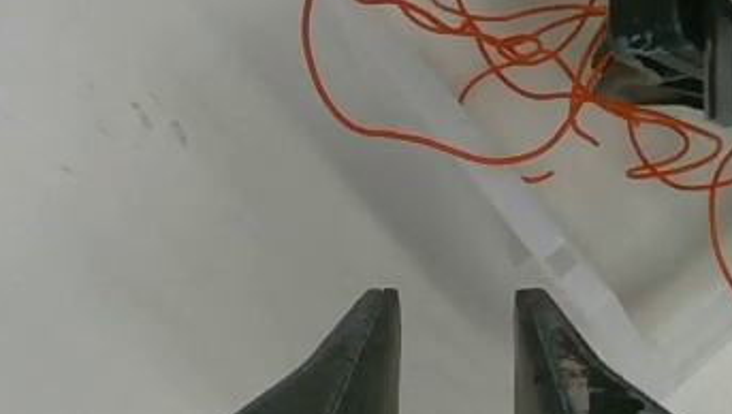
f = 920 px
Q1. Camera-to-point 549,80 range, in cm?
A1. approximately 33.5 centimetres

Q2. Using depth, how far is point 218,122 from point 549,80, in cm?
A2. approximately 12.3 centimetres

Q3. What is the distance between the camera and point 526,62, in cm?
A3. approximately 33.5 centimetres

